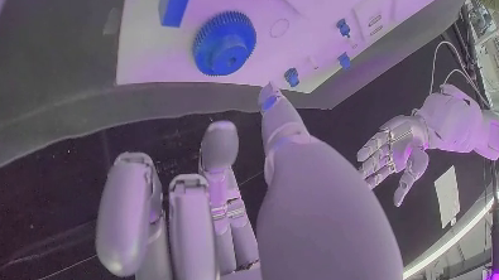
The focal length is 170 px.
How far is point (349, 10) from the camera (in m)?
0.174
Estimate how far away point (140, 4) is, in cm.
7.4
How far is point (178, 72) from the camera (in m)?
0.154
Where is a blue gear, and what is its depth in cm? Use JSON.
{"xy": [226, 42], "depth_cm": 12.7}
